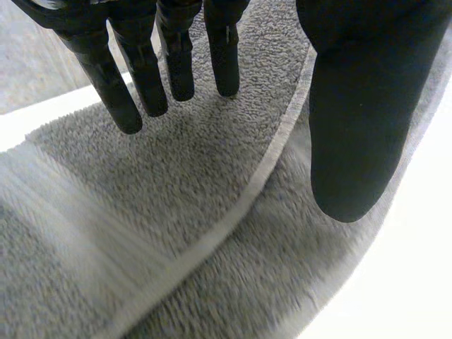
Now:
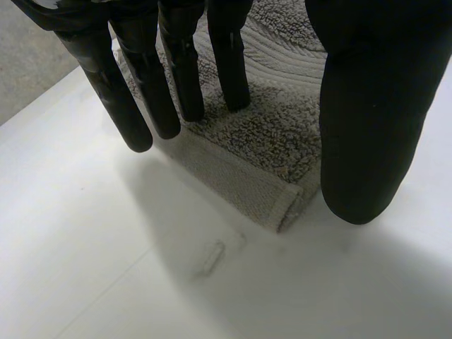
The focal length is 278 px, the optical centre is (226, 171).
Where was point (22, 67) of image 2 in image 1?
out of view
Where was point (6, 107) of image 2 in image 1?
out of view
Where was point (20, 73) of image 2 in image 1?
out of view
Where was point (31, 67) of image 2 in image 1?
out of view
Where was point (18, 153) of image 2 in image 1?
out of view
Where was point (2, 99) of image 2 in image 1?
out of view
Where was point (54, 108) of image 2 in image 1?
out of view
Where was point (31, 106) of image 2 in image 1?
out of view
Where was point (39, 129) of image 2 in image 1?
out of view
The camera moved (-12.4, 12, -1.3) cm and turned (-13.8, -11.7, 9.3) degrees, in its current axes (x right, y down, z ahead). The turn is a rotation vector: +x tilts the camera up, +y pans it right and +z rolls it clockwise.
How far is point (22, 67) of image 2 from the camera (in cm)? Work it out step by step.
In image 1: out of view, so can't triangulate
Depth: about 49.9 cm
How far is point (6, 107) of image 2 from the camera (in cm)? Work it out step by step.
In image 1: out of view, so can't triangulate
Depth: about 50.9 cm
